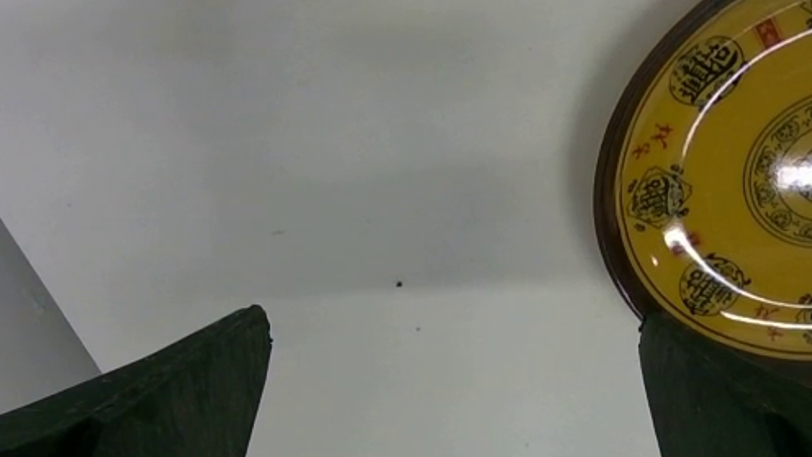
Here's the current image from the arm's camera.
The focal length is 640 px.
Question: How far does the yellow plate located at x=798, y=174 sit to either side of the jaws in centimeters?
Answer: right by 10.6 cm

Question: Along the line the hand is pointing, how far ahead of the fingertips does the yellow plate lie in centimeters?
Answer: approx. 6.3 cm

